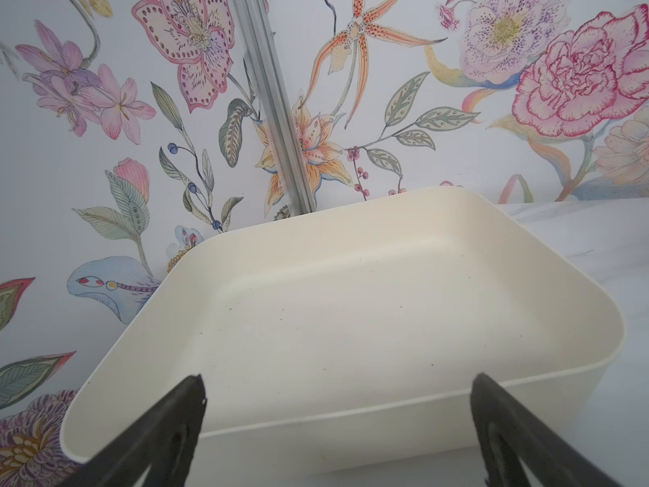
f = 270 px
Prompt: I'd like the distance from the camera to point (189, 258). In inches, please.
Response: 13.8 in

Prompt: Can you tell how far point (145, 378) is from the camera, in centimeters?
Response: 25.7 cm

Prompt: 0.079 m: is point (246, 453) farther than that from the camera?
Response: Yes

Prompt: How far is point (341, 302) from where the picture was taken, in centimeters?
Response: 31.7 cm

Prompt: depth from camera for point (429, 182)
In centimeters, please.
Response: 46.5 cm

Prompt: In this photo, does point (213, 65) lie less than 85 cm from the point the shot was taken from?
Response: Yes

